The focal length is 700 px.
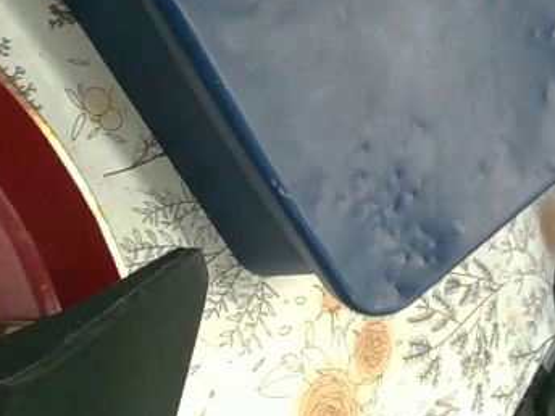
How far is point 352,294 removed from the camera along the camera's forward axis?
0.239 m

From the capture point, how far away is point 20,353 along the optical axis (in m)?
0.095

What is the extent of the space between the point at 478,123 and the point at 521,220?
0.733 feet

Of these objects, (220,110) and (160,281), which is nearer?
(160,281)

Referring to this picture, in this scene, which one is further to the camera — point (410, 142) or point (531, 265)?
point (531, 265)

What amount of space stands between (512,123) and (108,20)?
0.148m

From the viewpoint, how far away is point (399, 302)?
248mm

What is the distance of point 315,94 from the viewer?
0.725ft

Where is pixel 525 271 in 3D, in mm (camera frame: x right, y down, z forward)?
(166, 43, 447)

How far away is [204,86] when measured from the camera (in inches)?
8.15

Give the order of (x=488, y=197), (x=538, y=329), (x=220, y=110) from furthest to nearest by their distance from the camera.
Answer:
(x=538, y=329)
(x=488, y=197)
(x=220, y=110)

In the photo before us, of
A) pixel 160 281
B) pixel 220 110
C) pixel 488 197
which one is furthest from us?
pixel 488 197

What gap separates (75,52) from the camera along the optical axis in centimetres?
24.0

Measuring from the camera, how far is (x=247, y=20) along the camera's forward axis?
8.15 inches

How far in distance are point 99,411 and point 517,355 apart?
0.375 m

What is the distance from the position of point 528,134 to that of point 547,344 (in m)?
0.250

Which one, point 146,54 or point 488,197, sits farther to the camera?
point 488,197

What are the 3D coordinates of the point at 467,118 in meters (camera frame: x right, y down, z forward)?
(0.070, -0.033, 0.248)

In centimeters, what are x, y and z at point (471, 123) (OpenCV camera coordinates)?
(7.2, -3.1, 24.9)

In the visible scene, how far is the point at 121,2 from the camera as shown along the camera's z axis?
8.56 inches

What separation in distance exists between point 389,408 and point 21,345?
265 mm

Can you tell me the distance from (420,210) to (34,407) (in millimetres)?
180

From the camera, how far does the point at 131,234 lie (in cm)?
24.9
